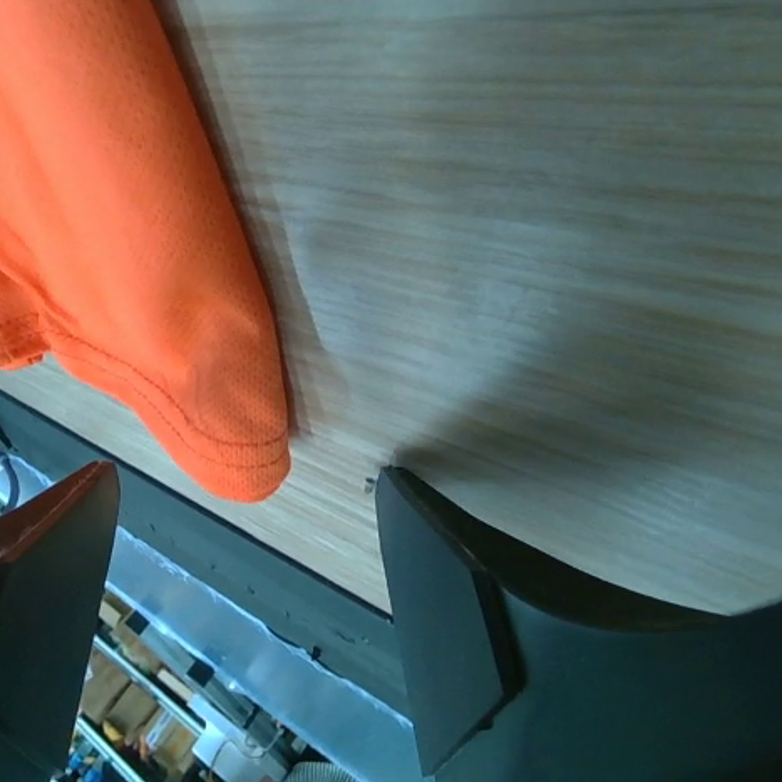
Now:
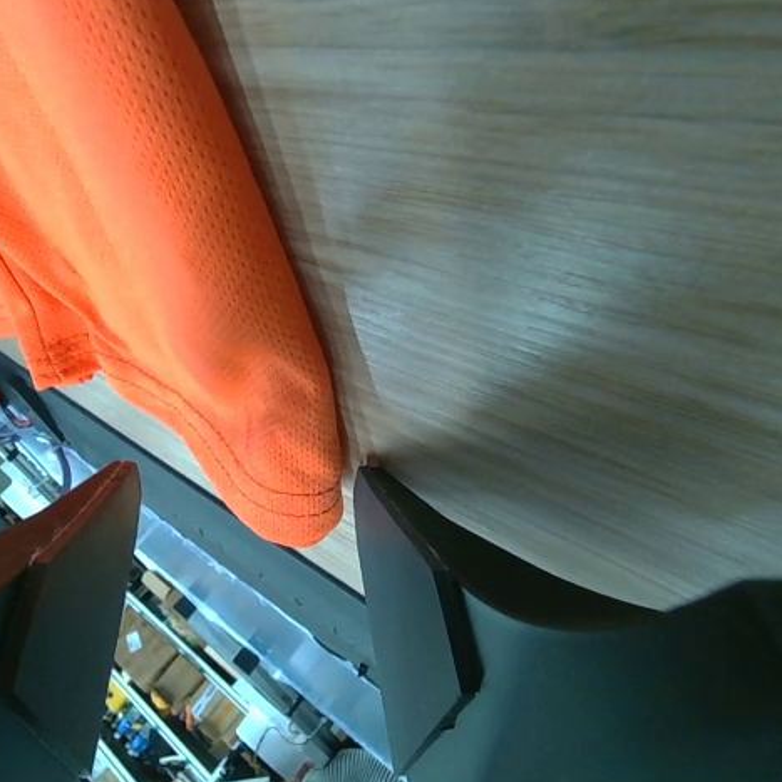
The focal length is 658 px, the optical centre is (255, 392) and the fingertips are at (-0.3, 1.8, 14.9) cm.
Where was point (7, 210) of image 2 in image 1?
out of view
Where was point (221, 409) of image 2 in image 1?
[171, 370]
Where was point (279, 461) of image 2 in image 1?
[228, 410]
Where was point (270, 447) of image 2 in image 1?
[219, 398]
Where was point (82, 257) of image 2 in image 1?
[32, 227]
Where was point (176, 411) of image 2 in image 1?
[126, 382]
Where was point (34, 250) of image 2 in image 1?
out of view
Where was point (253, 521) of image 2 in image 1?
[203, 477]
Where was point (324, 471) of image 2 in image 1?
[270, 419]
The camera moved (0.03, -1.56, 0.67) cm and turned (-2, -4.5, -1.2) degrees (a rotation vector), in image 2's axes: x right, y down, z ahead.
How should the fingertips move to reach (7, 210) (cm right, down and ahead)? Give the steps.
In image 1: out of view, so can't triangulate
Depth by eye: about 16.3 cm
Right of the camera = (x - centre x) * depth / focal length = (7 - 255) * 16.3 / 658 = -6.1 cm
Down from the camera = (y - centre y) * depth / focal length = (210 - 392) * 16.3 / 658 = -4.5 cm
From the fingertips = (right, down, depth) - fingertips = (-6.1, -4.5, 16.3) - (-0.3, 1.8, 14.9) = (-5.8, -6.3, 1.4) cm
Between the fingers? no
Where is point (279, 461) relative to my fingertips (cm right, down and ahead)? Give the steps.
In image 1: (228, 410)
Lens distortion: small
Without the rotation = (228, 410) rotated by (2, 4.5, 1.2) degrees = (280, 387)
Shift in y = 387 - 461 = -74 px
Pixels from centre = 387 - 392 = -5 px
Depth = (focal length * move down - pixels from centre * move ahead) / shift = (658 * (-1.56) - (-5) * 0.67) / (-74) = (-1026.48 - (-3.35)) / (-74) = -1023.13 / (-74) = 13.8 cm
Right of the camera = (x - centre x) * depth / focal length = (279 - 255) * 13.8 / 658 = 0.5 cm
Down from the camera = (y - centre y) * depth / focal length = (461 - 392) * 13.8 / 658 = 1.4 cm
From the fingertips = (right, down, depth) - fingertips = (0.5, 1.4, 13.8) - (-0.3, 1.8, 14.9) = (0.8, -0.4, -1.1) cm
Between the fingers? maybe
